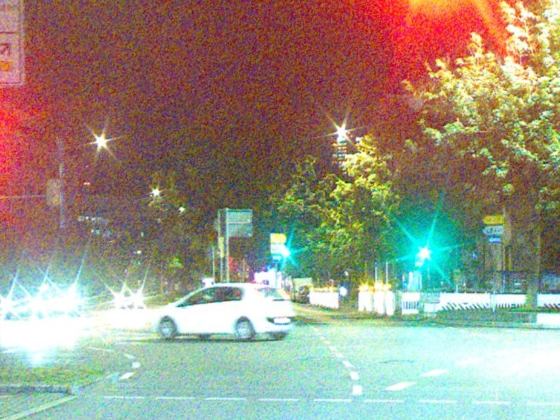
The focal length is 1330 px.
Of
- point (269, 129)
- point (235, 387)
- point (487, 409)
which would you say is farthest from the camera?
point (269, 129)

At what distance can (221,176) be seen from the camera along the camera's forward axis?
66331 mm

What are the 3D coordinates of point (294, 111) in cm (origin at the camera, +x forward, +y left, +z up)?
(6677, -77, 461)

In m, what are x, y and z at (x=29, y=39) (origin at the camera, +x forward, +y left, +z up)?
(19.52, 3.44, 2.25)

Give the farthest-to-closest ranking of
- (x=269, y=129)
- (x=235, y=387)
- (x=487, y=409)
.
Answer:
(x=269, y=129)
(x=235, y=387)
(x=487, y=409)

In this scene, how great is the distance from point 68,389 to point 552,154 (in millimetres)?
29218

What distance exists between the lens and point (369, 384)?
66.7 ft

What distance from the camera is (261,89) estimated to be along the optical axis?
6839 centimetres

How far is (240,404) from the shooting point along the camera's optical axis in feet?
56.0

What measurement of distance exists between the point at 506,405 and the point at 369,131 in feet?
187

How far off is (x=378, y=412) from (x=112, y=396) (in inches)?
173

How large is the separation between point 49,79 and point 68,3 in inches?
41.8

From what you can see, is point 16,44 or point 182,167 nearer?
point 16,44

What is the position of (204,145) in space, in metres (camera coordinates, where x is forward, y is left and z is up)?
(66.97, 3.59, 2.99)

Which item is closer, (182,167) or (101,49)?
(101,49)

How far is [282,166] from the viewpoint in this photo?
6999 cm

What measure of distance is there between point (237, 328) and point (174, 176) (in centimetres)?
3415

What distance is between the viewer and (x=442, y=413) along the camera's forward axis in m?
15.5

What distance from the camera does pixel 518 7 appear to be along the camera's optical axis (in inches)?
1886

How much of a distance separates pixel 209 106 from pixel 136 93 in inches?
1879

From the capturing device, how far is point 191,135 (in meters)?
66.9

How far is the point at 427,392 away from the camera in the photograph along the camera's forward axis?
1854 centimetres

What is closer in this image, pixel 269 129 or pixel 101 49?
pixel 101 49
